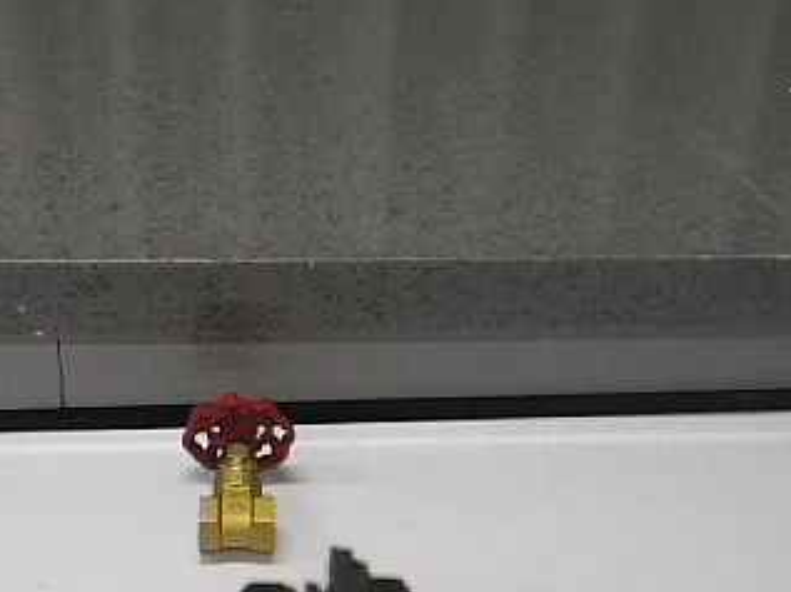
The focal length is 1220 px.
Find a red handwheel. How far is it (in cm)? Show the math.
Pixel: (230, 420)
Endpoints: (185, 432), (292, 427)
Apparent size = sqrt((292 - 185)^2 + (432 - 427)^2) = 107 px
Actual size ≈ 4.9 cm
Depth = focal length * actual size / apparent size = 1220 * 4.9 / 107 = 55.9 cm
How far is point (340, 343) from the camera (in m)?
0.602
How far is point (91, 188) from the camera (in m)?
0.630
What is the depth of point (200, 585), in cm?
51.9
